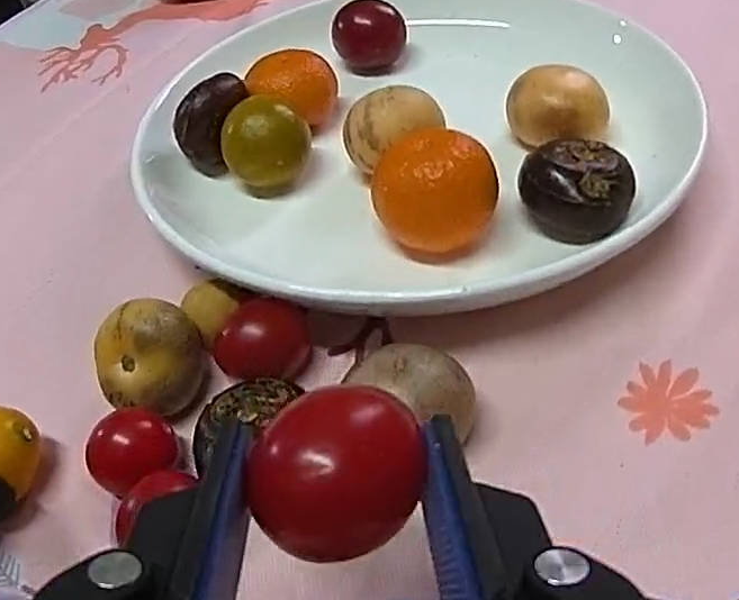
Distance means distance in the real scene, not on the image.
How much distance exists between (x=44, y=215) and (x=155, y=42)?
18.3cm

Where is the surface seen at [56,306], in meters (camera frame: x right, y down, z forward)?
(-0.137, 0.004, 0.282)

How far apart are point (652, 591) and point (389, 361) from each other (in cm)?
10.3

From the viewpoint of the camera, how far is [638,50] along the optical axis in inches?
12.15

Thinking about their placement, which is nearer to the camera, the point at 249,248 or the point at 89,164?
the point at 249,248

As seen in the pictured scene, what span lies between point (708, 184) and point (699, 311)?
0.246 feet

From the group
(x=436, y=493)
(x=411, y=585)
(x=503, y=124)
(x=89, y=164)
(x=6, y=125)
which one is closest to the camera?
(x=436, y=493)

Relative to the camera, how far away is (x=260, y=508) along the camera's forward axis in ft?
0.359

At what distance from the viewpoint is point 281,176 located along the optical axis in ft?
0.941

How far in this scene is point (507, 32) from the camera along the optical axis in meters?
0.360

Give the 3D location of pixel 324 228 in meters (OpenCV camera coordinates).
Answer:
(-0.018, -0.029, 0.280)

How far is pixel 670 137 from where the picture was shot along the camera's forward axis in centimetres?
27.0

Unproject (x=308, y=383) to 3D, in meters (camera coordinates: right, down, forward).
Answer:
(-0.021, 0.029, 0.236)

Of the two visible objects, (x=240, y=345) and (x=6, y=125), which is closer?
(x=240, y=345)

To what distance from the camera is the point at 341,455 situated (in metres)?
0.108

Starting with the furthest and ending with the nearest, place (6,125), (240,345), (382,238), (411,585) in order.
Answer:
(6,125) > (382,238) > (240,345) > (411,585)

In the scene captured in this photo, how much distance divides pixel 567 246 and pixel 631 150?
0.072 metres

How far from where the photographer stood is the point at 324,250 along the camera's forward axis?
27.1cm

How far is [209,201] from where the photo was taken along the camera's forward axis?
297mm

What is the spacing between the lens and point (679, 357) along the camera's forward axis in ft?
0.720

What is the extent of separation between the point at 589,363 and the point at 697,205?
98 millimetres

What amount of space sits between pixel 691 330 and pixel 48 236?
0.289m

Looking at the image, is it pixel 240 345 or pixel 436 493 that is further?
pixel 240 345
